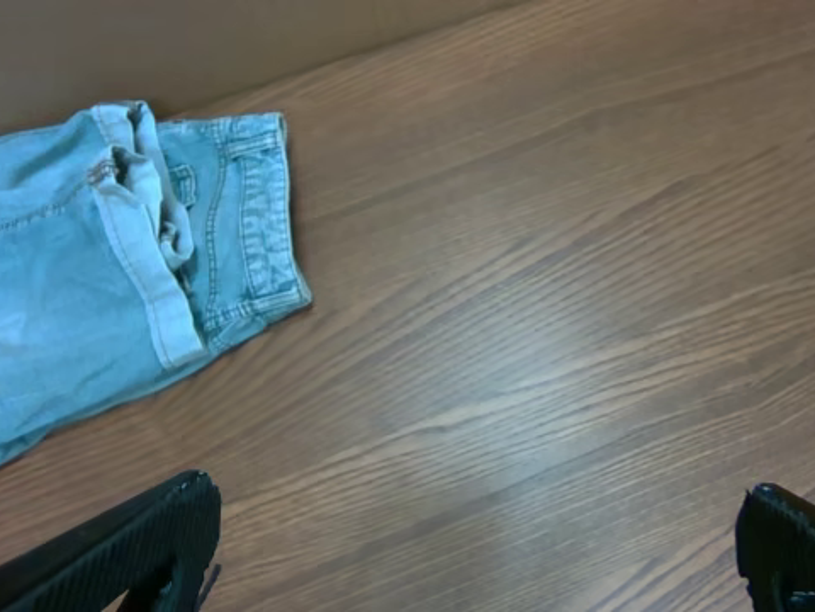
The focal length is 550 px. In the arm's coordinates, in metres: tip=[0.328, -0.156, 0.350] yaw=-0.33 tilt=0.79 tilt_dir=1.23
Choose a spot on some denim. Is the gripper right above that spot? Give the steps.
Denim: pixel (116, 264)
Going straight down, the gripper lands at: (470, 498)
Gap right in the image: about -0.276 m
Gap up in the image: about 0.167 m
Image right, in the arm's axes = (cos(yaw), sin(yaw)) = (cos(-0.33), sin(-0.33)) = (0.946, -0.324)
Image up, in the arm's axes = (-sin(yaw), cos(yaw)) = (0.324, 0.946)
Move = gap right * image right + gap up * image up = -0.276 * (0.946, -0.324) + 0.167 * (0.324, 0.946) = (-0.207, 0.247) m
Goal = tip + move = (0.328, -0.156) + (-0.207, 0.247) = (0.121, 0.091) m
Length of the move = sqrt((-0.207)^2 + 0.247^2) = 0.322 m
Lined up (within 0.02 m)? 0.322 >= 0.02, so no
